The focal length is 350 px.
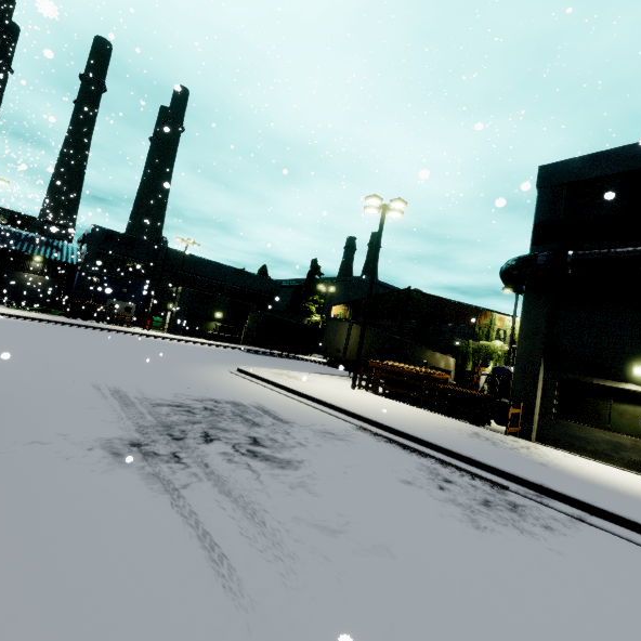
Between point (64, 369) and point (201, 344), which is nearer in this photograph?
point (64, 369)

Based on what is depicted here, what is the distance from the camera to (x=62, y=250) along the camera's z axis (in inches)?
1540

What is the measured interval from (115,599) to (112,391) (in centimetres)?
762

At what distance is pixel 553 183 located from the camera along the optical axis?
45.3ft

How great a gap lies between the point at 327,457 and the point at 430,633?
14.0 ft

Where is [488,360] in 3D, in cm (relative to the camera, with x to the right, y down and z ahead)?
(1517, 356, 3155)

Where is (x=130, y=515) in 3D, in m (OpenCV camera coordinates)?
(-2.14, 2.20, 3.94)

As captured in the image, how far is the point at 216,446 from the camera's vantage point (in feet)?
21.8

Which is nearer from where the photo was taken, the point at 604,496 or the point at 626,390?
the point at 604,496

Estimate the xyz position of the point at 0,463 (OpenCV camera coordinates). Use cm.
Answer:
(-415, 186, 450)

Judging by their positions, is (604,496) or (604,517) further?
(604,496)

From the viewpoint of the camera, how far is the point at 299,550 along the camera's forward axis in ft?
12.8

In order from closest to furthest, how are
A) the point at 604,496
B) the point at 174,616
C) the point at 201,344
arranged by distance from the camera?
1. the point at 174,616
2. the point at 604,496
3. the point at 201,344

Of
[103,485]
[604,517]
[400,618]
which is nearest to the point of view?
[400,618]

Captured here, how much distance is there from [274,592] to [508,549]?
347 centimetres

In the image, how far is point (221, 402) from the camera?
10.5 meters

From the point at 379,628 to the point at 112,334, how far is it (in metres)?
28.7

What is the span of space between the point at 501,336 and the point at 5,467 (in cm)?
3359

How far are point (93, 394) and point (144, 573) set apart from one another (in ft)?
22.5

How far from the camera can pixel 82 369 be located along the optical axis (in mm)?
11353

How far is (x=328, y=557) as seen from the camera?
390 centimetres

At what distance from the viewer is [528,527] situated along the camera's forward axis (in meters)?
5.71

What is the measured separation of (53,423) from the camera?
6224 mm
